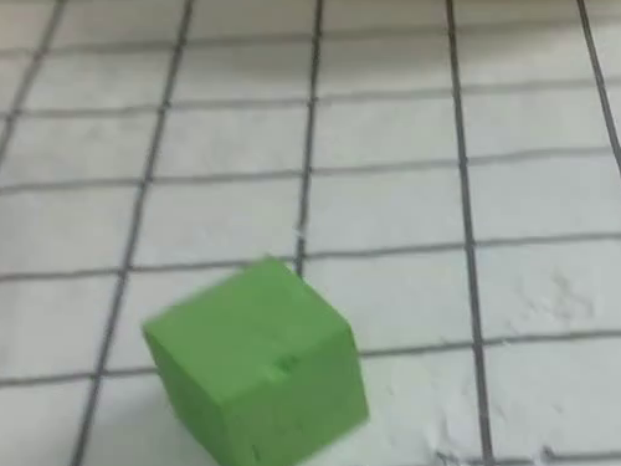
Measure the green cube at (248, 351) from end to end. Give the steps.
Real size ≈ 4.3 cm
Endpoints: (203, 289), (321, 450)
Size in pixels = √((321 − 203)² + (450 − 289)²) = 200 px
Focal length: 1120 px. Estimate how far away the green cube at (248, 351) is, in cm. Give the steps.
Depth = focal length × real size ÷ size in pixels = 1120 × 4.3 ÷ 200 = 24.1 cm
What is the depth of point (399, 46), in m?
0.370
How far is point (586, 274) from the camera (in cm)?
28.9
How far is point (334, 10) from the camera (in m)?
0.388
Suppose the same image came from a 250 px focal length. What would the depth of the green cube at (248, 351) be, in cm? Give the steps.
Depth = focal length × real size ÷ size in pixels = 250 × 4.3 ÷ 200 = 5.4 cm
